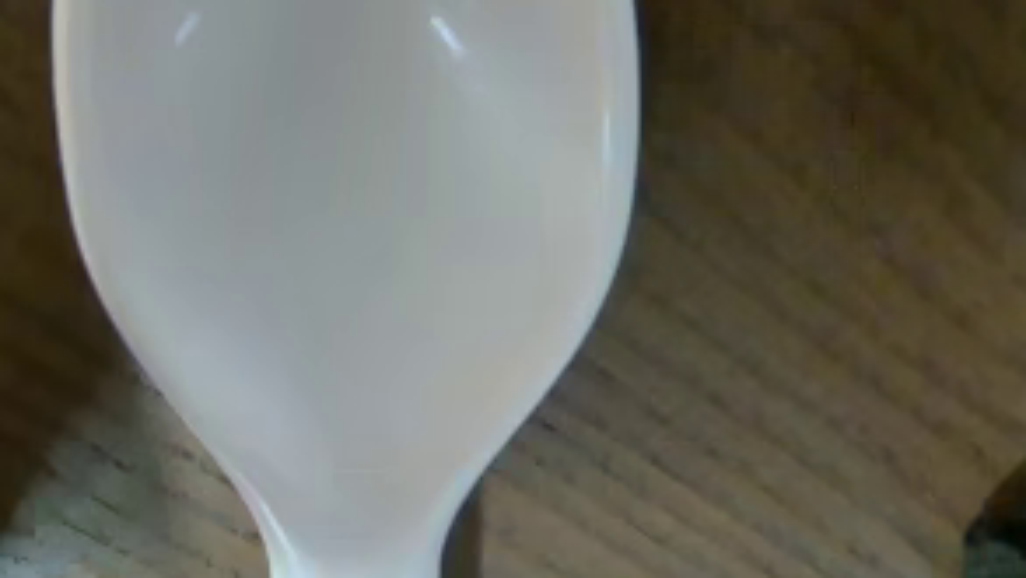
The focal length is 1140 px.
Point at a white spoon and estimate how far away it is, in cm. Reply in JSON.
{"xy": [344, 22], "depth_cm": 6.9}
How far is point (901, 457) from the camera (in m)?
0.090
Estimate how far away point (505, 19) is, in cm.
6.9
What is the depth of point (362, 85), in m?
0.072
